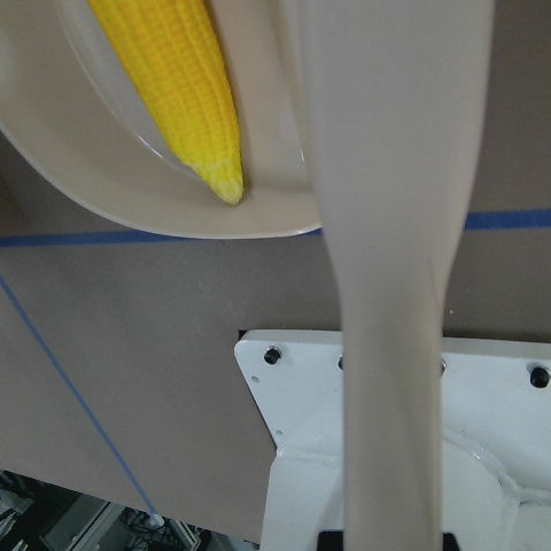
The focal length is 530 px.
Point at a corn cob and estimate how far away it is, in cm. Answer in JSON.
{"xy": [163, 40], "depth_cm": 24.8}
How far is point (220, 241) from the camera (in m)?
0.360
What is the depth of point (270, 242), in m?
0.343
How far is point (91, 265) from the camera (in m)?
0.433
